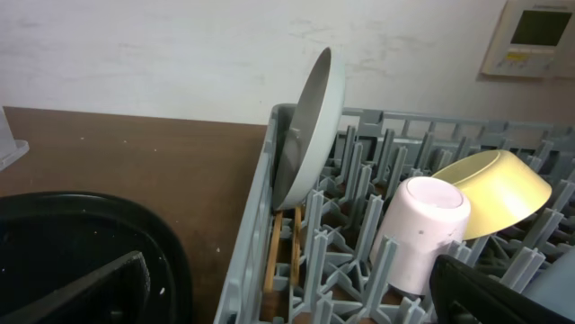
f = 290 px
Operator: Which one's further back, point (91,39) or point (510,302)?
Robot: Point (91,39)
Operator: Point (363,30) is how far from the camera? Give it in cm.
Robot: 52.5 cm
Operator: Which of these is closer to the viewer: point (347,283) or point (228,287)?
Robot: Point (228,287)
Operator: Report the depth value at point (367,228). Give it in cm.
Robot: 27.5 cm
